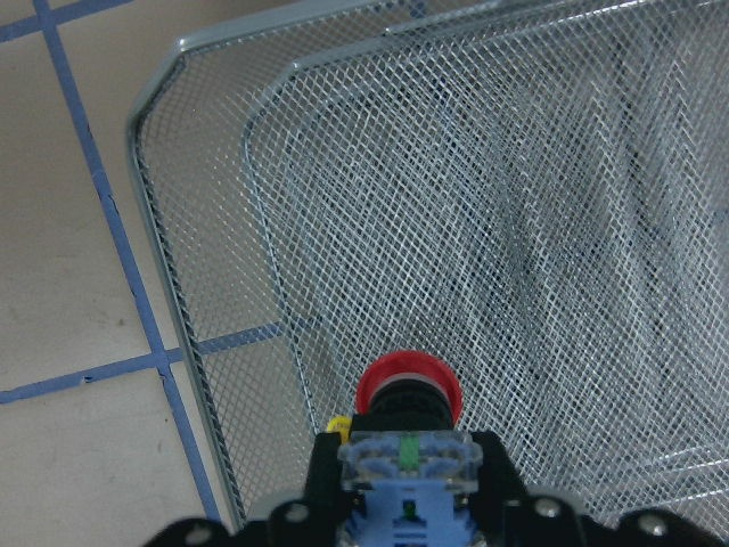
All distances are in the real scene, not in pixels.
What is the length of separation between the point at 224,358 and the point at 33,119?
20.7cm

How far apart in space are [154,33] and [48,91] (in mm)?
82

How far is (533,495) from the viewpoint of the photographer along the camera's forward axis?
12.1 cm

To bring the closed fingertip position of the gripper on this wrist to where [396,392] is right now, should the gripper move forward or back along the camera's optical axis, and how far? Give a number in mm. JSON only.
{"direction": "forward", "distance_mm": 27}

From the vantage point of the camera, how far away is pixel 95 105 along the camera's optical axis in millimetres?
350

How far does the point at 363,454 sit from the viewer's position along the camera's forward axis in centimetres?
14.1

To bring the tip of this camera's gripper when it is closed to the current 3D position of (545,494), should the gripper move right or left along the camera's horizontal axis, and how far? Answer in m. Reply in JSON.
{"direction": "right", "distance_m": 0.028}

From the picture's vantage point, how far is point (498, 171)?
0.306 meters

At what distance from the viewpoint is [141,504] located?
39.6cm

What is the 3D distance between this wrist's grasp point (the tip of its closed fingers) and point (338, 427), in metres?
0.027

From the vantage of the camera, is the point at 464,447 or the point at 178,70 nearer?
the point at 464,447

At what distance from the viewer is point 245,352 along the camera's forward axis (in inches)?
14.67

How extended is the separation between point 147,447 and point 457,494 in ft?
1.061

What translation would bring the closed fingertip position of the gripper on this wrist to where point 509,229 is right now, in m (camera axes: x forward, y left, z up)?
(0.151, -0.071, 0.084)

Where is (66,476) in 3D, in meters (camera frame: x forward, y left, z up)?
(0.395, 0.230, -0.156)

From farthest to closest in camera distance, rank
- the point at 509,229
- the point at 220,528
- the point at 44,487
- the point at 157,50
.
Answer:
the point at 44,487 > the point at 157,50 > the point at 509,229 > the point at 220,528

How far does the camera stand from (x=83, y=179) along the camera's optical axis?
1.174ft

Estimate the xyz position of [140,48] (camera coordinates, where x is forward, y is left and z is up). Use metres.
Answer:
(0.343, 0.151, 0.144)

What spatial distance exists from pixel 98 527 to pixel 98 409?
3.78 inches

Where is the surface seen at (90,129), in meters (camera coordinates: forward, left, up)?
(0.352, 0.189, 0.094)

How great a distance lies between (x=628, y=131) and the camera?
308 millimetres

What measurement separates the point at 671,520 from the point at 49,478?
433mm

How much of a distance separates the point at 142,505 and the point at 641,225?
400 mm

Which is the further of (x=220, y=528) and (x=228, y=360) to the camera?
(x=228, y=360)

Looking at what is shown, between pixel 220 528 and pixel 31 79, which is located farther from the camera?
pixel 31 79

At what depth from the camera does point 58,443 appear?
39.0 cm

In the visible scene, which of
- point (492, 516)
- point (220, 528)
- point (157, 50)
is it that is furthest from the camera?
point (157, 50)
